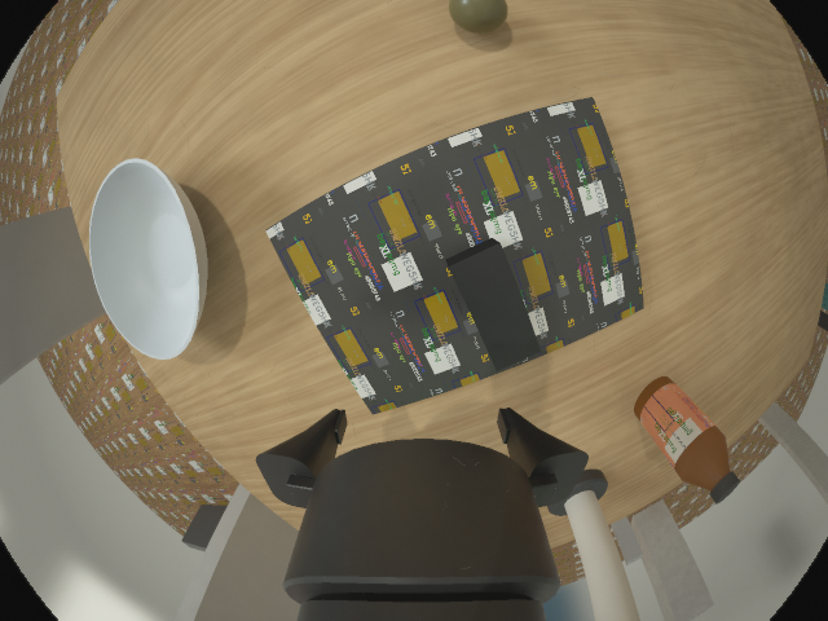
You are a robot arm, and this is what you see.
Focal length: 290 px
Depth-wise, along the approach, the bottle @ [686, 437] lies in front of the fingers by 0.5 cm.
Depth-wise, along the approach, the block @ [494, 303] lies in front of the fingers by 4.7 cm.
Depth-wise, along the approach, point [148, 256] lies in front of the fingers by 8.9 cm.
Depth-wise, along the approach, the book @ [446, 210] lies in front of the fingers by 6.7 cm.
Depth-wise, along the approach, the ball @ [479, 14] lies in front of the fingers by 5.1 cm.
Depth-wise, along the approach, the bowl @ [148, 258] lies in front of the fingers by 8.9 cm.
